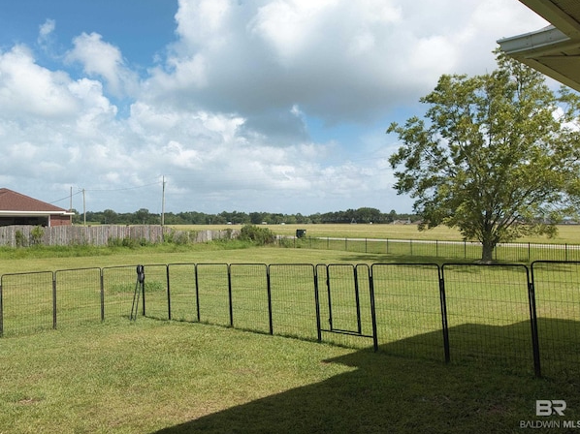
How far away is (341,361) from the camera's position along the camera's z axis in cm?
664

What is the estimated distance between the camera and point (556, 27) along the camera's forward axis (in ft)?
14.7

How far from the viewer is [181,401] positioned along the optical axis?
5.24m

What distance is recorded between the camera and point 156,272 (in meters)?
21.1

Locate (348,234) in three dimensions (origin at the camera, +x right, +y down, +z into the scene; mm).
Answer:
(8218, 2515, 68631)

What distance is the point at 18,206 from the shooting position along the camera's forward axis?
4257cm

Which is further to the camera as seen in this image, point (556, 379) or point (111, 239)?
point (111, 239)

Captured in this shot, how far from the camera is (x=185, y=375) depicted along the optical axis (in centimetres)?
617

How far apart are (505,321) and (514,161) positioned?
18.3 meters

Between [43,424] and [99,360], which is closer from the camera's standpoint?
[43,424]

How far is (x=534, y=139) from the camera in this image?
2606cm

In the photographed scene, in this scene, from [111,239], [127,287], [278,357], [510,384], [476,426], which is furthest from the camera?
[111,239]

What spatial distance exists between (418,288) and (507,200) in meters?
14.3

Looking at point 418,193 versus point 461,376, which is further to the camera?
point 418,193

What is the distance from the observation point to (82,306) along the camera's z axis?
12.7 metres

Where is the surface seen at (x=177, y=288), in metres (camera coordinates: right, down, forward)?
(-3.60, 2.29, 15.84)

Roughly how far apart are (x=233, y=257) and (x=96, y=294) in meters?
16.3

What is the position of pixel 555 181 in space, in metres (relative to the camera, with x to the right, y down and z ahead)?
(13.44, -1.79, 24.73)

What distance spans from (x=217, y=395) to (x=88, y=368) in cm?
228

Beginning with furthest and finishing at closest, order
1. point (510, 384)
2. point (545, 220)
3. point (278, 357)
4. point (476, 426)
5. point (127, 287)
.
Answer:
1. point (545, 220)
2. point (127, 287)
3. point (278, 357)
4. point (510, 384)
5. point (476, 426)

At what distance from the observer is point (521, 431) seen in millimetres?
4182

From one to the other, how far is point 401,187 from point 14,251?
2392 centimetres

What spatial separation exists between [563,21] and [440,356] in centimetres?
446
